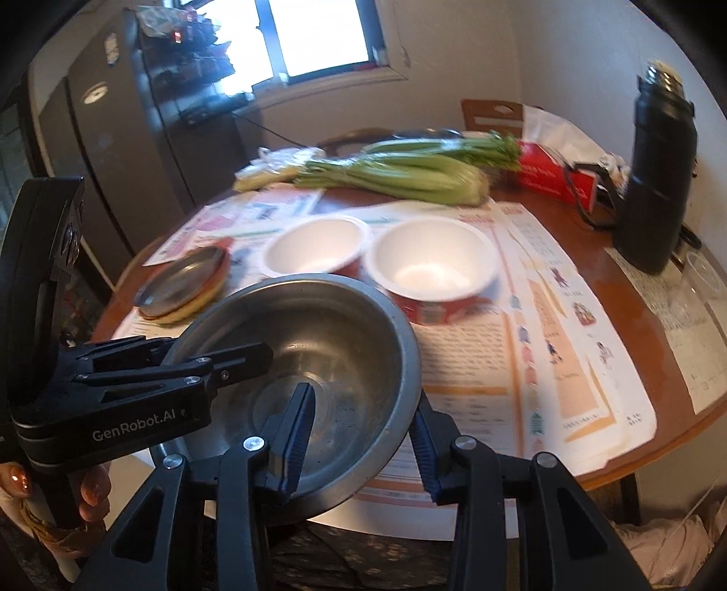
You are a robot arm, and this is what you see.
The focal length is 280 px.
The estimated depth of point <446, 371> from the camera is twenty centimetres.
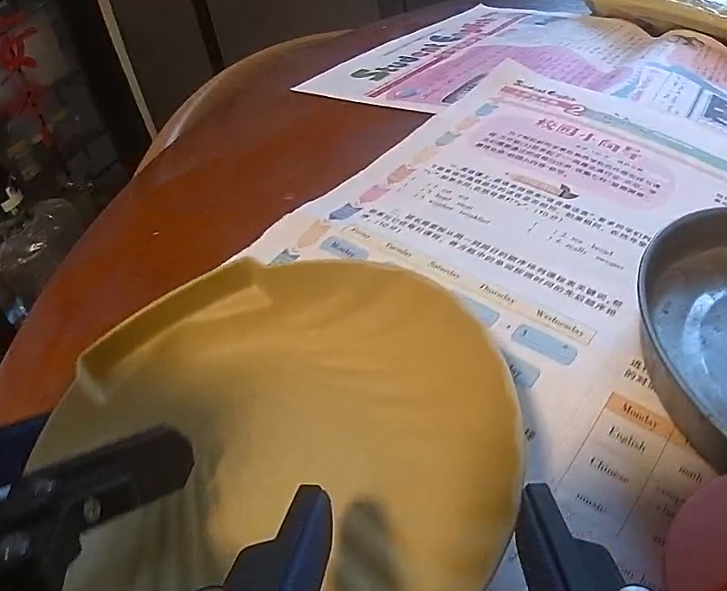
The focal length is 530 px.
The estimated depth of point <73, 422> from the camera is fifteen centimetres.
